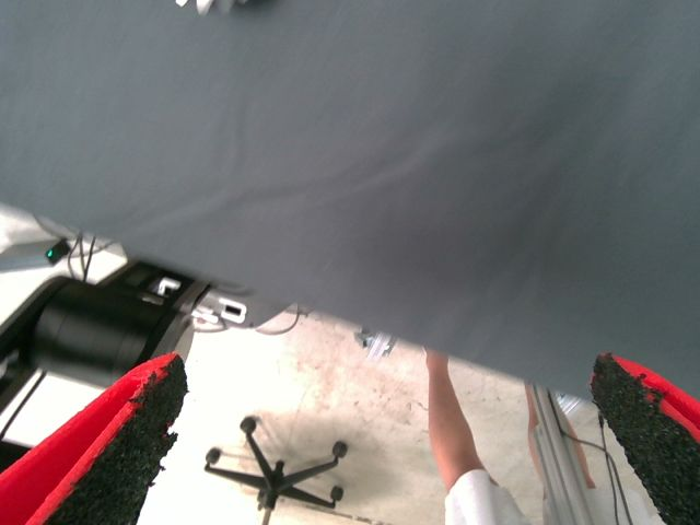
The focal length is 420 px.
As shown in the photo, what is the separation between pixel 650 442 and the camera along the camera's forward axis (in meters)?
0.08

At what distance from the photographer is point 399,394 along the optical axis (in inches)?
68.11

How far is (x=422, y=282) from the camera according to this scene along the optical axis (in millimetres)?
236

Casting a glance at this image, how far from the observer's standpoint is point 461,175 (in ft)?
0.65

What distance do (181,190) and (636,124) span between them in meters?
0.21

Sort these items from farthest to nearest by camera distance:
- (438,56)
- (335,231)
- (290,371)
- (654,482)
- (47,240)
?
(290,371)
(47,240)
(335,231)
(438,56)
(654,482)

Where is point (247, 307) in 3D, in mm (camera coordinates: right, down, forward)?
(-260, 91, 1029)

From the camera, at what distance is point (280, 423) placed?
192.0 cm

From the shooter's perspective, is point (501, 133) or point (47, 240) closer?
point (501, 133)

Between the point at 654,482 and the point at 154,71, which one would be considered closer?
the point at 654,482

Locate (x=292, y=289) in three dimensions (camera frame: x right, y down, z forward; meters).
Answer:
(-0.036, 0.011, 0.249)

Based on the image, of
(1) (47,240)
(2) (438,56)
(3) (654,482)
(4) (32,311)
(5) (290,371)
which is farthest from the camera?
(5) (290,371)

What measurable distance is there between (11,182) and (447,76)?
230 millimetres

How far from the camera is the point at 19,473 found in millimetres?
60

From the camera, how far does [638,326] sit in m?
0.24

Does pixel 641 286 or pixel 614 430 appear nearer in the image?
pixel 614 430

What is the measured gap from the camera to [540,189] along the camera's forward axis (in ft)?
0.65

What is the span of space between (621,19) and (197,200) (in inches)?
7.96

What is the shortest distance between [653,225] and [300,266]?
0.18 meters

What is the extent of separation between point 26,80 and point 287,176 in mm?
126

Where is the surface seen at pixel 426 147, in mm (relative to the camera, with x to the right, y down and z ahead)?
(33, -57, 193)

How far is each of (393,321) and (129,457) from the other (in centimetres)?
19.4

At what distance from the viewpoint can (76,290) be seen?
1.660 feet
